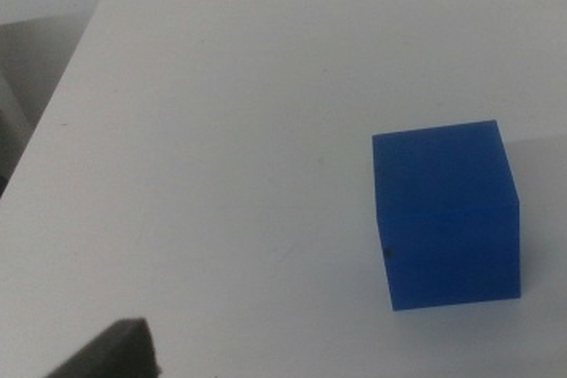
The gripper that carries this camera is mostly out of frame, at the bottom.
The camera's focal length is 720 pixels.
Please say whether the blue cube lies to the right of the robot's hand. yes
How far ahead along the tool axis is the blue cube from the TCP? 13.1 centimeters
